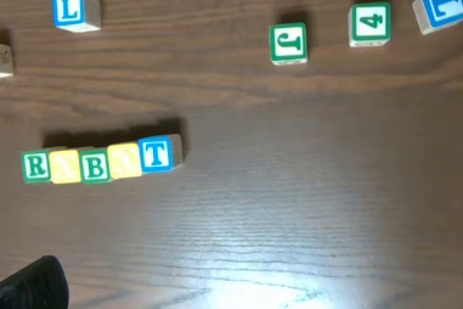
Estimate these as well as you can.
how much do i slide the jaws over and up or down so they're lined up on the block @ column 440, row 6
I need it in m. -> 0.145 metres to the right and 0.035 metres up
How much more forward travel do the fingers need to be level with the block @ column 440, row 6 (m)? -> 0.252 metres
How much more must the gripper move forward for its fingers to be level with the yellow cube @ column 124, row 152 (m)? -> 0.245 metres
Is the yellow cube @ column 124, row 152 positioned to the left or right of the gripper in this frame? -> left
